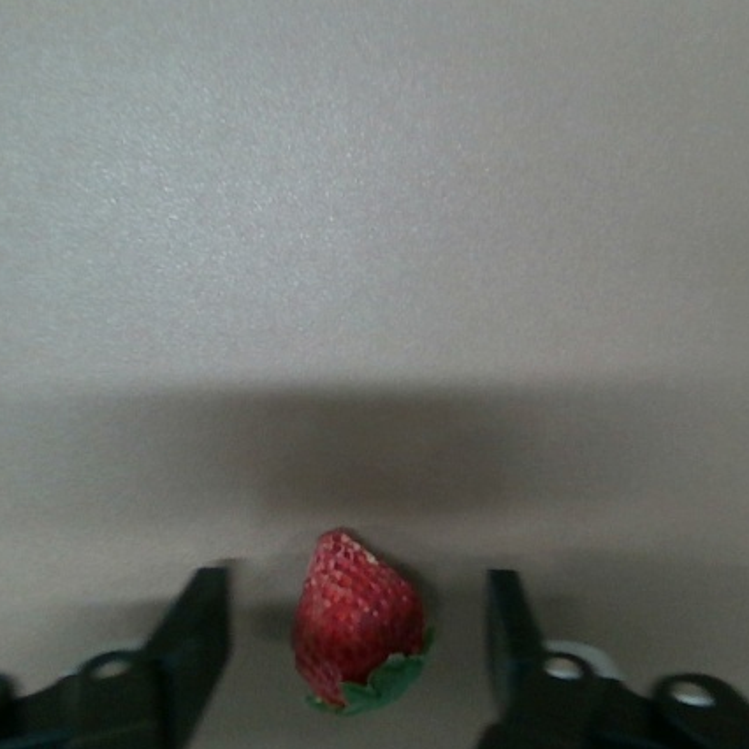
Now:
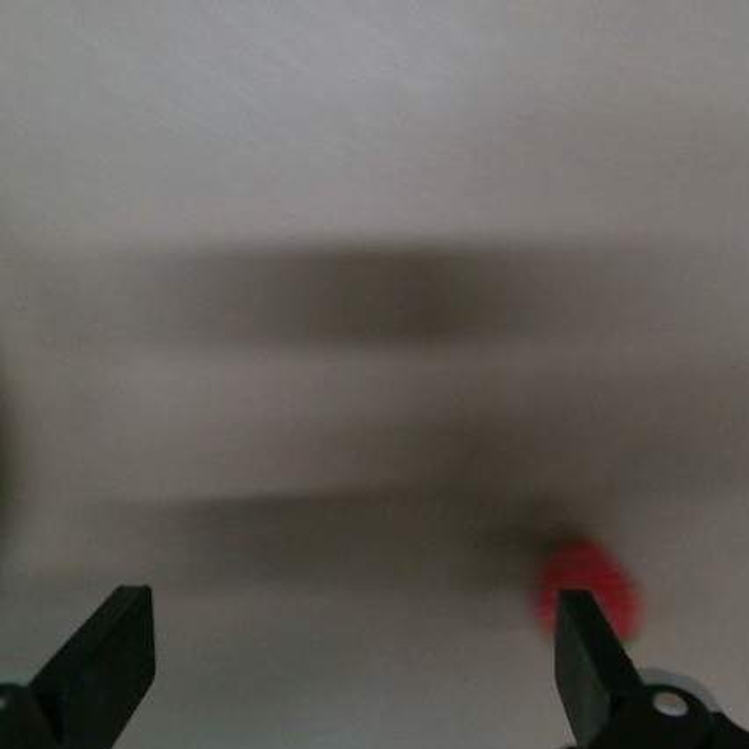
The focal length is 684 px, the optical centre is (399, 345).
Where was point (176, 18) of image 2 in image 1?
out of view
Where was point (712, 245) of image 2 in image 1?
[421, 265]
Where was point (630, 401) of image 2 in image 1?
[335, 471]
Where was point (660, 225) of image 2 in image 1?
[350, 241]
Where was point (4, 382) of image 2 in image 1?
out of view
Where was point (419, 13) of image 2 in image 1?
out of view
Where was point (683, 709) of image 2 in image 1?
on the gripper
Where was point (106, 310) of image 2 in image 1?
out of view
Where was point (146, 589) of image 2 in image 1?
on the gripper
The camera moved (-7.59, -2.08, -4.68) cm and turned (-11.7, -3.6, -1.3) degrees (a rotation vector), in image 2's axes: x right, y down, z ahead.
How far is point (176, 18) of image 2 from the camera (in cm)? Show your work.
Same point in image 1: out of view, so can't triangulate
Estimated depth ~ 17.7 cm
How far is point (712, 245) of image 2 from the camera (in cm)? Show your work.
Same point in image 1: (421, 265)
Lens distortion: small
Corrected for the turn = (421, 265) rotated by (11.7, 3.6, 1.3) degrees = (470, 118)
Parallax in x = 470 - 712 = -242 px
Pixels from centre = 470 - 399 = 71 px
Depth = (focal length * move right - pixels from centre * move ahead) / parallax = (684 * (-7.59) - 71 * (-4.68)) / (-242) = (-5191.56 - (-332.28)) / (-242) = -4859.28 / (-242) = 20.1 cm
